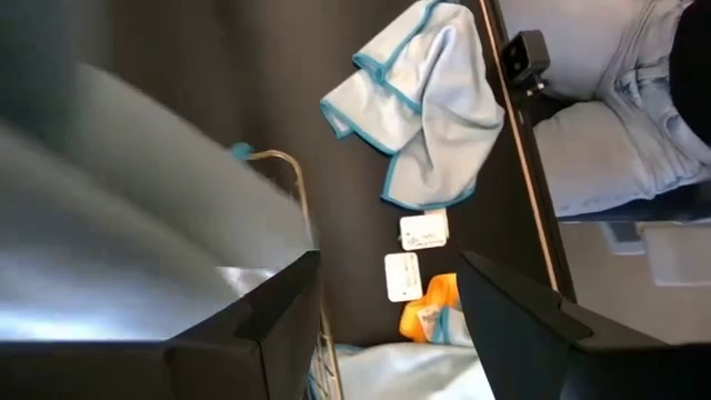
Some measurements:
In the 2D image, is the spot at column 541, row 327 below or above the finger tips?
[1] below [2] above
[1] below
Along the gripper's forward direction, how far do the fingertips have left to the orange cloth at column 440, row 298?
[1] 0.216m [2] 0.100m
[1] 0.216m
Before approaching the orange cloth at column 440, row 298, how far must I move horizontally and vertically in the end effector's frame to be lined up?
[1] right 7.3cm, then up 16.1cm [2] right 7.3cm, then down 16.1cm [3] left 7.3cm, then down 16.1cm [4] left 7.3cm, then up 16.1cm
[2] right 7.3cm, then down 16.1cm
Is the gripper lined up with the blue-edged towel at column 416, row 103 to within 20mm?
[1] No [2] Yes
[1] No
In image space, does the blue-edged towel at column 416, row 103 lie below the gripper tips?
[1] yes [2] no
[2] no
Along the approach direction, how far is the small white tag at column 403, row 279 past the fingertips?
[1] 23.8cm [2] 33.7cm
[1] 23.8cm
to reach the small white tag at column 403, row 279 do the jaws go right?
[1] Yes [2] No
[1] Yes
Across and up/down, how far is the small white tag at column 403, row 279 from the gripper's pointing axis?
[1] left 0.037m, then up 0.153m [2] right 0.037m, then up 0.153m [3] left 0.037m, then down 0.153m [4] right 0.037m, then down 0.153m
[4] right 0.037m, then down 0.153m
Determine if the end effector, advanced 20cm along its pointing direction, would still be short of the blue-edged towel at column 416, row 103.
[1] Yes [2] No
[1] Yes
